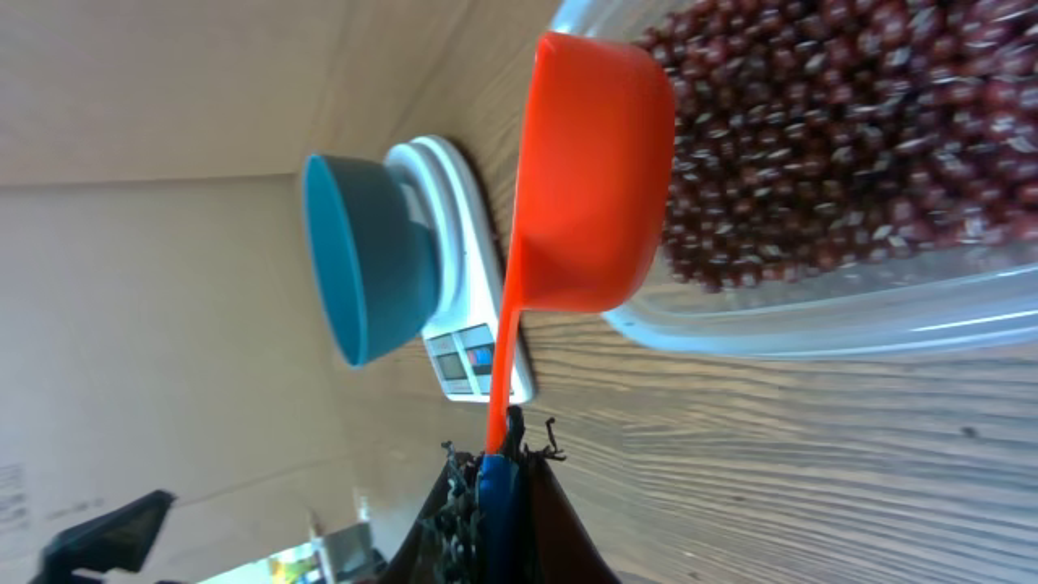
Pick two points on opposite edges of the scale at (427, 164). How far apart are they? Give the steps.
Physical span ≈ 21.5 cm
Edge pixels: (424, 136), (483, 402)
Span in pixels = √((483 - 424)² + (402 - 136)²) = 272 px
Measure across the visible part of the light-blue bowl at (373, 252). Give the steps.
Physical span ≈ 13.7 cm
Edge pixels: (351, 159), (394, 347)
Span in pixels = √((394 - 351)² + (347 - 159)²) = 193 px
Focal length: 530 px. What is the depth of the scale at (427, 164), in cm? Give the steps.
Distance from the camera = focal length · physical span / span in pixels = 530 · 21.5 / 272 = 41.9 cm
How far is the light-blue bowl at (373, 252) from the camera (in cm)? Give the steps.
Distance from the camera = focal length · physical span / span in pixels = 530 · 13.7 / 193 = 37.6 cm
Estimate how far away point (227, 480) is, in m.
1.024
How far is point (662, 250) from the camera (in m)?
0.190
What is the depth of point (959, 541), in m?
0.164
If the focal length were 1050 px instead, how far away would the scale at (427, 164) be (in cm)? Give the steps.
Distance from the camera = focal length · physical span / span in pixels = 1050 · 21.5 / 272 = 83.0 cm
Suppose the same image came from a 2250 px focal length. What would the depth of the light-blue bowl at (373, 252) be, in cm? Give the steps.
Distance from the camera = focal length · physical span / span in pixels = 2250 · 13.7 / 193 = 159.7 cm
